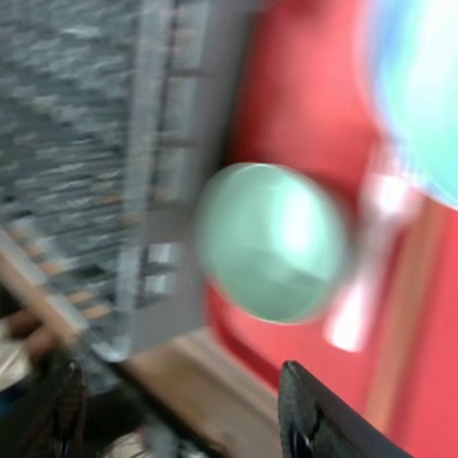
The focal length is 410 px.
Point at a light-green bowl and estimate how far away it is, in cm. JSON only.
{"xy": [274, 241], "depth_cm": 34.5}
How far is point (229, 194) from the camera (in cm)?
32.1
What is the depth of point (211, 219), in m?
0.33
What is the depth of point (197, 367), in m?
0.46
